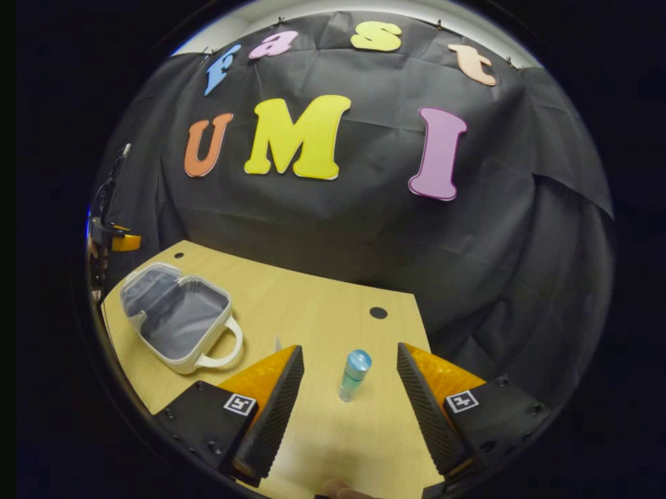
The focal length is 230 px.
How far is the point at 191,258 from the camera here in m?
0.815

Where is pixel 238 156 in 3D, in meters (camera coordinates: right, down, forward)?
(-0.347, -0.392, 0.723)

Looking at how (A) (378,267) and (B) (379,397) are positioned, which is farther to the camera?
(A) (378,267)

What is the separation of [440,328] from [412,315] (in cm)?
31.2

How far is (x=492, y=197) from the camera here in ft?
2.033

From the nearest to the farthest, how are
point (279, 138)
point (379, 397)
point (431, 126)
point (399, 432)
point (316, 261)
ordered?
point (399, 432) → point (379, 397) → point (431, 126) → point (279, 138) → point (316, 261)

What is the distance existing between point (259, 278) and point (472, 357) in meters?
1.036

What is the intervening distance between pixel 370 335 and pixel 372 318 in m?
0.080

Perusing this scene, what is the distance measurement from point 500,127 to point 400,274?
2.367 ft

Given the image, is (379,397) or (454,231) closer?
(379,397)

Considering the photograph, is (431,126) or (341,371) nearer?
(341,371)

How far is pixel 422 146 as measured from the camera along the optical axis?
1.861ft

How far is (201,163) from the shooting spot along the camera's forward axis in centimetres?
75.3

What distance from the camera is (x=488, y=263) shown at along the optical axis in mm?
699

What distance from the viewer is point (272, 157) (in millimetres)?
684

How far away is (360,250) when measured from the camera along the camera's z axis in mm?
746

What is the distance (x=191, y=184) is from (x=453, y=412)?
1.063 metres

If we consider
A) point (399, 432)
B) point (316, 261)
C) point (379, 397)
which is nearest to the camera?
point (399, 432)

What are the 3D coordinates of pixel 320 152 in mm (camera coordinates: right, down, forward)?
(-41, -334, 634)

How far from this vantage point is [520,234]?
659mm

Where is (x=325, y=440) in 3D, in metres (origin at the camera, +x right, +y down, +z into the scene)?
(-0.020, 0.369, 0.254)

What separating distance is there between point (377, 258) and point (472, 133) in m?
0.583

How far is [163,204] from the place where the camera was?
87.1 cm
